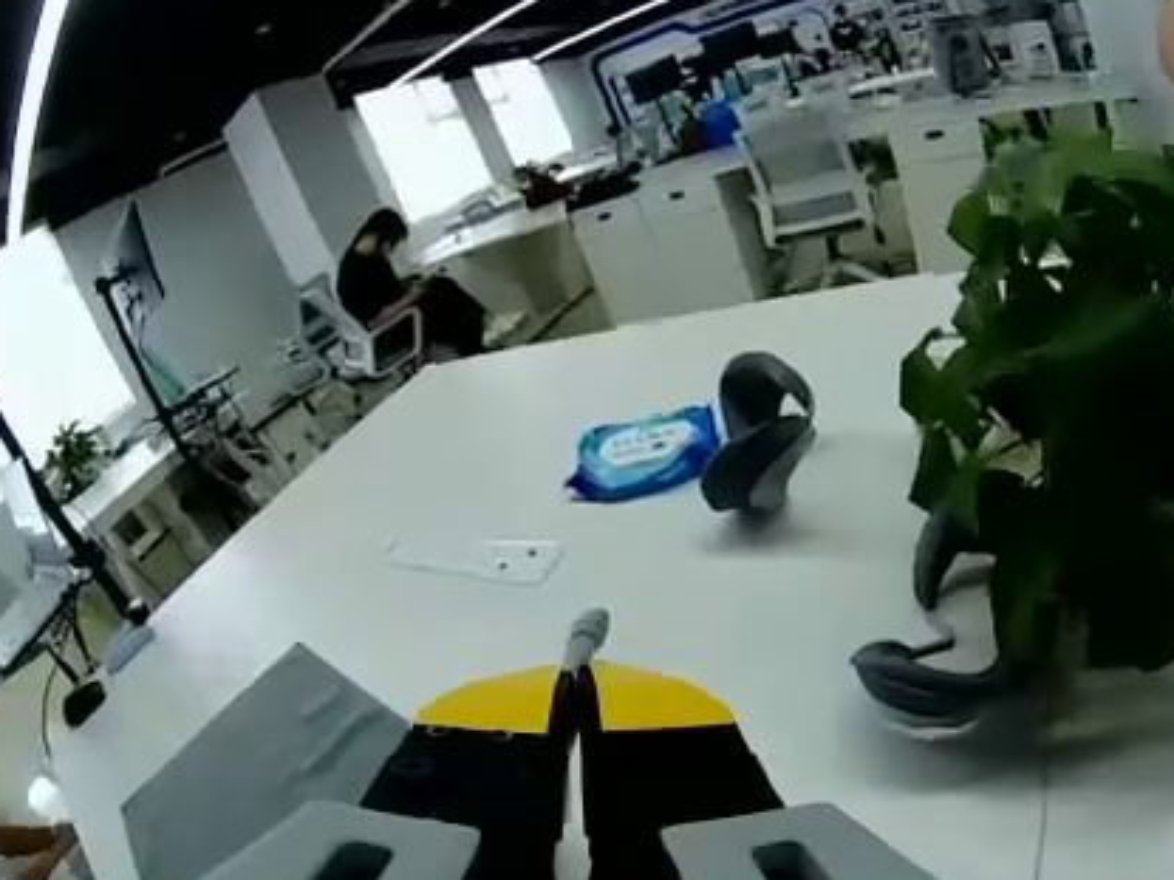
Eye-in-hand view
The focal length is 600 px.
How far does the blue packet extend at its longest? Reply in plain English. I'd say 16.8 centimetres.
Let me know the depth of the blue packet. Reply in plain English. It's 65.5 centimetres away.
